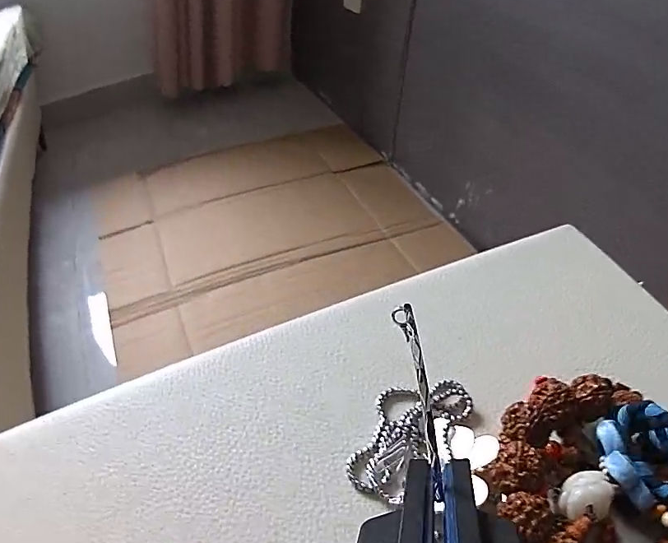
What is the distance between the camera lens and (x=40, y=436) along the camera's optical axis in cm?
17.7

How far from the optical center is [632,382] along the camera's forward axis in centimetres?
19.3

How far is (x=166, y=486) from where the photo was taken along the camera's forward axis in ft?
0.539

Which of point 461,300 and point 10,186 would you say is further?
point 10,186

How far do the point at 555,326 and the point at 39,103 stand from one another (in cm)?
158.6

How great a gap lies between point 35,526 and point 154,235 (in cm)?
89.2

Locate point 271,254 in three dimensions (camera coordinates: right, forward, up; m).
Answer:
(-0.115, 0.936, 0.032)

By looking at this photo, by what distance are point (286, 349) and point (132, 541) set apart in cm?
10.0

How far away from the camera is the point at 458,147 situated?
3.027 feet

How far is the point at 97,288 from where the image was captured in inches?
34.59

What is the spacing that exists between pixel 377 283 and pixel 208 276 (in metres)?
0.303

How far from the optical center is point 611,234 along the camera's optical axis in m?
0.635

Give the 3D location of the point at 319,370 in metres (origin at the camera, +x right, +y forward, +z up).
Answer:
(-0.006, 0.203, -0.040)

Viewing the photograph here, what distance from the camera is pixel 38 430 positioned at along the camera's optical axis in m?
0.178

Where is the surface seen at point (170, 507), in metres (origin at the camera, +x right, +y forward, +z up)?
(-0.061, 0.159, -0.079)

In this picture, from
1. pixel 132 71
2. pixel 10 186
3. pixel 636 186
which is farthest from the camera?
pixel 132 71

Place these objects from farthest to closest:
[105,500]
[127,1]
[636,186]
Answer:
[127,1] → [636,186] → [105,500]

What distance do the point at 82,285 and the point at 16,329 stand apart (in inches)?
11.00

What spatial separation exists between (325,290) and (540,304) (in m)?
0.647

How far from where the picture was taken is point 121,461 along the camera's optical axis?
0.560ft

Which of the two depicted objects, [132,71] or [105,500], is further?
[132,71]

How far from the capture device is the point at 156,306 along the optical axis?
2.761 feet

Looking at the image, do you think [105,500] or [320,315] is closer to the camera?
[105,500]
